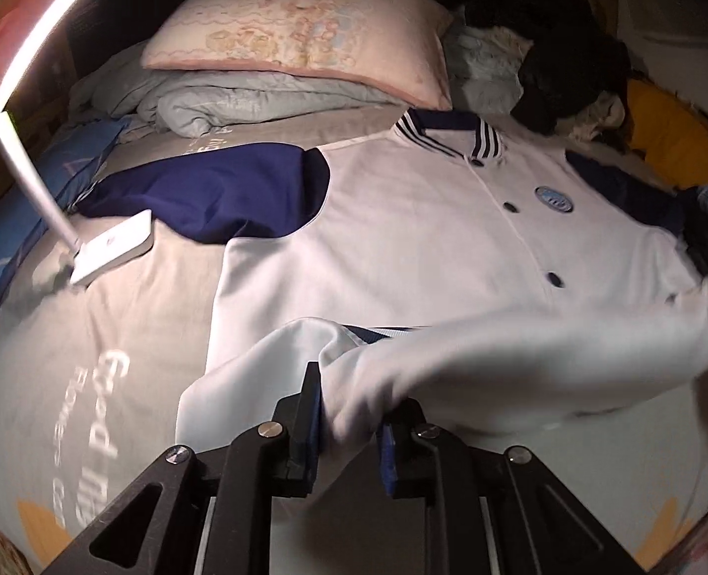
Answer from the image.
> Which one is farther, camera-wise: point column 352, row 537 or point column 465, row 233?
Point column 465, row 233.
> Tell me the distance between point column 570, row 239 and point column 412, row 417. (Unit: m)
About 0.317 metres.
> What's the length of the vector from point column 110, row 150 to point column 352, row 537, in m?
About 0.911 metres.
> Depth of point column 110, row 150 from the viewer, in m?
About 0.547 metres.
